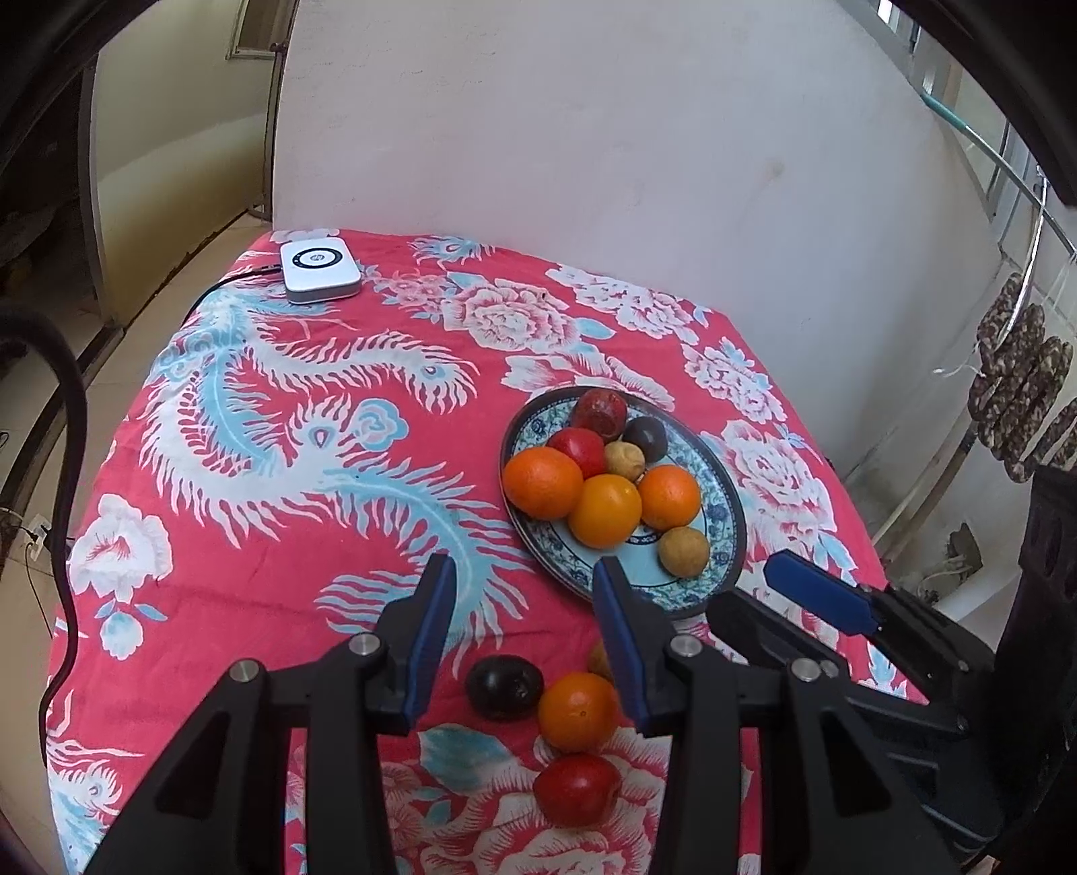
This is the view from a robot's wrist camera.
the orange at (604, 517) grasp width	28 mm
